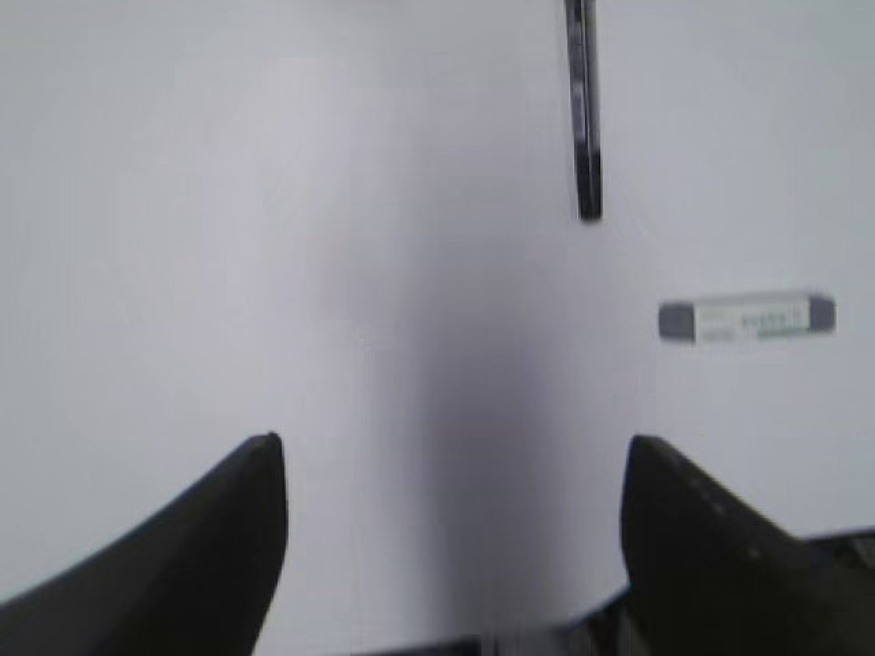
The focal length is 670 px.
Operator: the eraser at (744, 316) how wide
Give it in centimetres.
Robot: 1.8 cm
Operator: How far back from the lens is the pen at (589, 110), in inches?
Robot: It's 9.6 in away.
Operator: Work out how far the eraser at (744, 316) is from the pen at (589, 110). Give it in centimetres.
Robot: ~9.8 cm
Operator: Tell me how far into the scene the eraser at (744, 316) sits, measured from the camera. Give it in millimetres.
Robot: The eraser at (744, 316) sits about 259 mm away.
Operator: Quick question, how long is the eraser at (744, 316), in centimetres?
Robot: It's 6.7 cm long.
